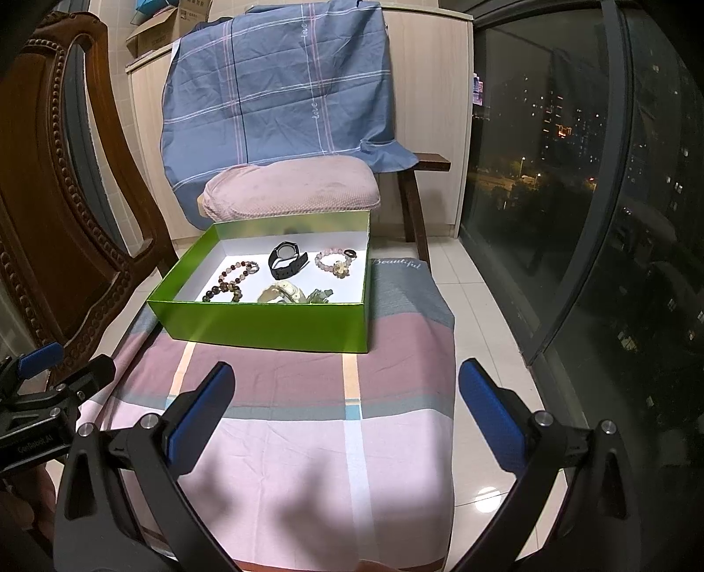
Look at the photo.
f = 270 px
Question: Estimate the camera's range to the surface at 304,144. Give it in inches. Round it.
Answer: 36 inches

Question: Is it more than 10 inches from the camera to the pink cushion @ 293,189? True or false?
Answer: true

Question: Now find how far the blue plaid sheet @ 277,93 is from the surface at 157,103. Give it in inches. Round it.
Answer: 24 inches

